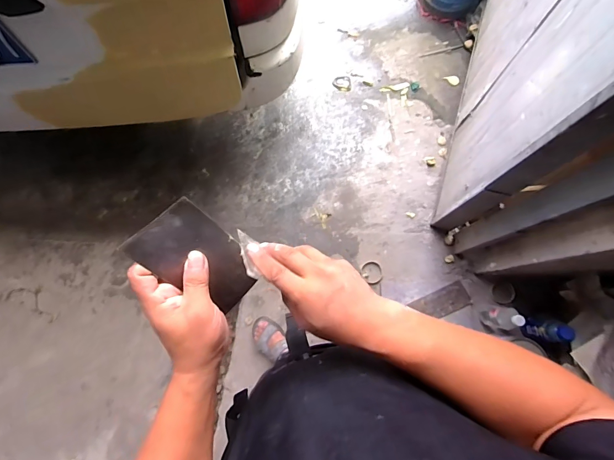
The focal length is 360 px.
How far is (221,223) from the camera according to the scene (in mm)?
1384

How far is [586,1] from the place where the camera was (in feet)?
2.473

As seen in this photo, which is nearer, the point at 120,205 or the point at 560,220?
the point at 560,220

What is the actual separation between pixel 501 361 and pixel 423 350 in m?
0.067

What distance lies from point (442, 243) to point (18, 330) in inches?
66.68

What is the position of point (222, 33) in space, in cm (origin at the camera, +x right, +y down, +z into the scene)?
(-19.7, -45.9, 83.6)

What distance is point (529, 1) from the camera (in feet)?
3.576

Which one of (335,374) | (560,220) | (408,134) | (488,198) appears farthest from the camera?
(408,134)

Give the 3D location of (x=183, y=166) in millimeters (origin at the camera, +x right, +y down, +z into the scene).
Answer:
(-541, -276, 1559)

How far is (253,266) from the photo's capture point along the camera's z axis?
1.203 ft

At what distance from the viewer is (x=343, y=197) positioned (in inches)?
58.54

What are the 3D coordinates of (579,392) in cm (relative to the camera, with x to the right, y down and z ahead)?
(23.8, 14.3, 33.0)

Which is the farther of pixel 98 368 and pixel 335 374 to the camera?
pixel 98 368

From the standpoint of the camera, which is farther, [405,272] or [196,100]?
[405,272]

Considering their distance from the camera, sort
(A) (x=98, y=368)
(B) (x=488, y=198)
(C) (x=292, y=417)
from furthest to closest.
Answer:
(A) (x=98, y=368), (B) (x=488, y=198), (C) (x=292, y=417)

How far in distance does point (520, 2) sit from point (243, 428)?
1395 mm

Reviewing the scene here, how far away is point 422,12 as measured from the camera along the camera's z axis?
1.838 metres

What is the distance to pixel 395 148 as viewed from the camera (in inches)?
62.31

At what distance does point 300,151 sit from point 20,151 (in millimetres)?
1199

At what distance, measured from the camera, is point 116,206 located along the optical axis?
144.3 centimetres

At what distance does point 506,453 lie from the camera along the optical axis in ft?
0.848

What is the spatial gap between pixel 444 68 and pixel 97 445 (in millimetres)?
2143

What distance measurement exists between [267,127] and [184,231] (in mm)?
1358
